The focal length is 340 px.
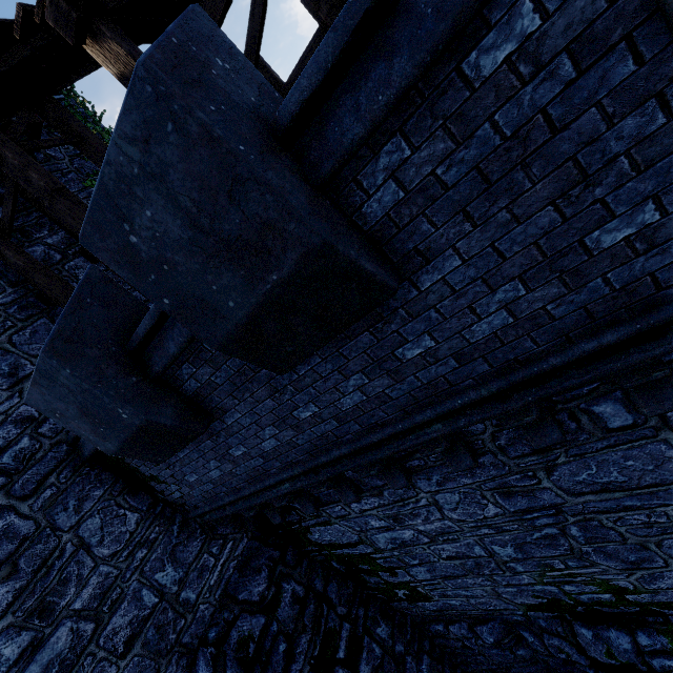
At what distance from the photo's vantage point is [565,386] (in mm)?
2742

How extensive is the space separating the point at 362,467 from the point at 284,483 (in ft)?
4.89

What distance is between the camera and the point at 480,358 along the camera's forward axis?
2.71 meters

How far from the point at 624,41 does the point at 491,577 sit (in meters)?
7.39

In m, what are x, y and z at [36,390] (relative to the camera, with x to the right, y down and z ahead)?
(-3.39, 0.61, 3.80)

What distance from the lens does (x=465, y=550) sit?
18.6 ft

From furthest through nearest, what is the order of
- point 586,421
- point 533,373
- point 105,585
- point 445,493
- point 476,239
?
point 105,585 > point 445,493 > point 586,421 > point 533,373 > point 476,239

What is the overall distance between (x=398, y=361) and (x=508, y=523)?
12.2ft

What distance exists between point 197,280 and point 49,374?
2.52 m

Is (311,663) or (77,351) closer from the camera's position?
(77,351)

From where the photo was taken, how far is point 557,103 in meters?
1.69

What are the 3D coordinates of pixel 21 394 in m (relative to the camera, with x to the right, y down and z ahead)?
(-5.45, 1.01, 5.82)

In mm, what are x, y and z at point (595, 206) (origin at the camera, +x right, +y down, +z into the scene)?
(1470, -736, 1908)

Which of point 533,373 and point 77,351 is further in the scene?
point 77,351

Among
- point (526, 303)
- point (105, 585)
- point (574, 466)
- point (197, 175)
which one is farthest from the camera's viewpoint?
point (105, 585)

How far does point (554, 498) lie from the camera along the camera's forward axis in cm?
430

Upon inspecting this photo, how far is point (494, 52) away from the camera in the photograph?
163 cm

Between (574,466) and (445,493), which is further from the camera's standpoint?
(445,493)

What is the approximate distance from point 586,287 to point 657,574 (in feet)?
17.5

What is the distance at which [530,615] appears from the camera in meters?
6.59

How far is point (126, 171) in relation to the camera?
192 centimetres

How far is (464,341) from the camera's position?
2.65 metres

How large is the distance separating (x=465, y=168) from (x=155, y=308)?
296cm
